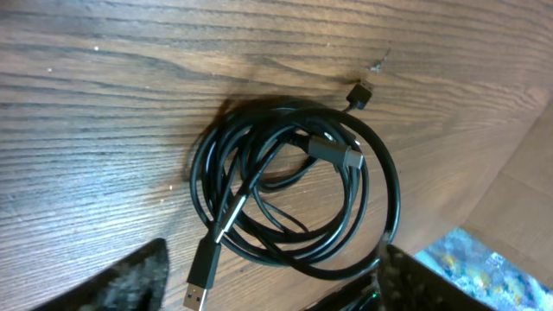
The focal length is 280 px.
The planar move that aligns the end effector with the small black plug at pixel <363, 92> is 7 centimetres to the right and 2 centimetres up.
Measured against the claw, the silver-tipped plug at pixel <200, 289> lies left.
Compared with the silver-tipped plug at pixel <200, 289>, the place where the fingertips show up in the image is higher.
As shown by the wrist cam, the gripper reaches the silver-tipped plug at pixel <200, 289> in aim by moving down.
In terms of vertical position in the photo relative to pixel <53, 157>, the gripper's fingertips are further down.
